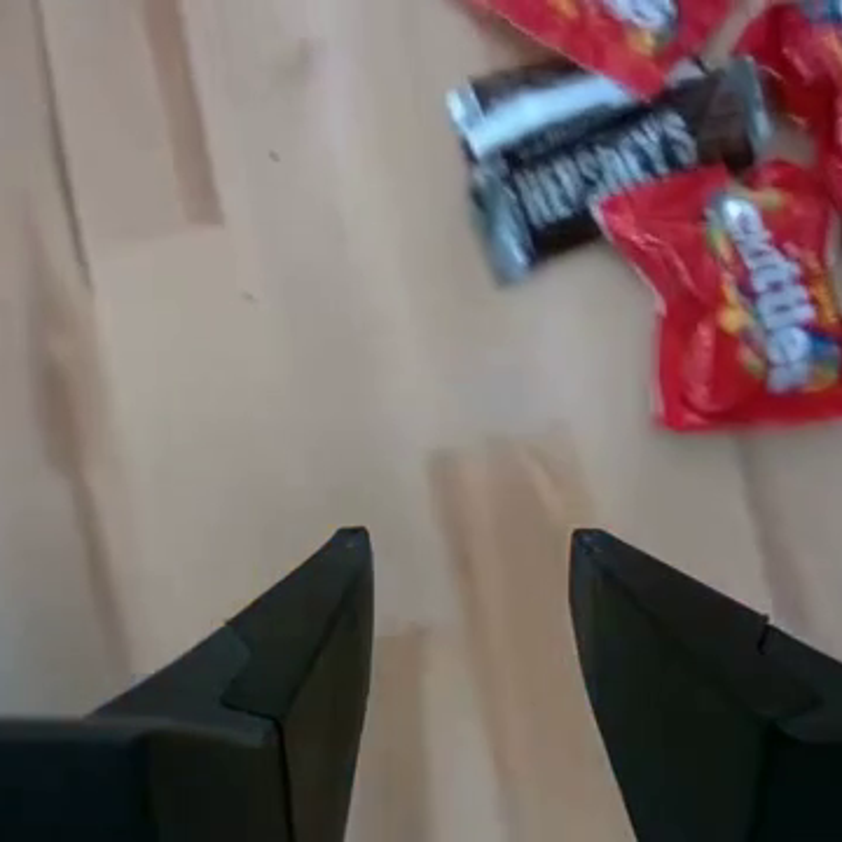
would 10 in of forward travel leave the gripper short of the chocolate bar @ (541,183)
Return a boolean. False
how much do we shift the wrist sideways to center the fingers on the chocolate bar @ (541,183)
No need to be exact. Right: 1 in.
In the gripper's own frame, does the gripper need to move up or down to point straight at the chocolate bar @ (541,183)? Up.
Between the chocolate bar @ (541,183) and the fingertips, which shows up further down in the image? The fingertips.
